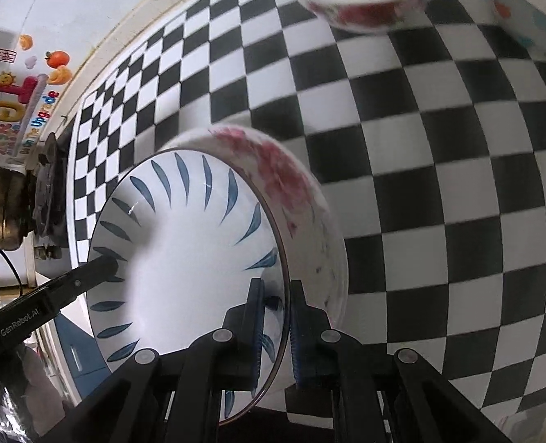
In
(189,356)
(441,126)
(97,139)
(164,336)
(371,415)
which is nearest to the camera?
(371,415)

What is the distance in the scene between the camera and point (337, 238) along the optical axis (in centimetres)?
14.2

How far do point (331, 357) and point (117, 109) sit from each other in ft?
1.35

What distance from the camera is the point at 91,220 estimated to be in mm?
331

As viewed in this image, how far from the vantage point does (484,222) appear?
0.12 meters

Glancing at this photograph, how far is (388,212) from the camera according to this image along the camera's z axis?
152 mm

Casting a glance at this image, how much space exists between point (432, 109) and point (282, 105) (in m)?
0.11

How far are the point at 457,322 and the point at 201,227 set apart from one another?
0.19 meters

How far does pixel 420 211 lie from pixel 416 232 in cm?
1.4

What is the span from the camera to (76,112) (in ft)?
1.33

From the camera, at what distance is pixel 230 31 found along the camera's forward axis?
0.692 ft

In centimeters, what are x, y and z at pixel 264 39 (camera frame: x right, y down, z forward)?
(-0.8, -17.3, 19.3)

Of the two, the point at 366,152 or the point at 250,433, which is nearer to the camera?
the point at 366,152

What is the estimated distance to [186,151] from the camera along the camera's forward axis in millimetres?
141

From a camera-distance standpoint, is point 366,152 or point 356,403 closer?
point 356,403

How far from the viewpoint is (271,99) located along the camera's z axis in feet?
0.62

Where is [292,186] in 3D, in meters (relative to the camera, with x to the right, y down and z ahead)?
(0.011, -0.021, 0.145)

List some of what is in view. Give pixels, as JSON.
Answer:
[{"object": "gas stove", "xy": [46, 198]}]
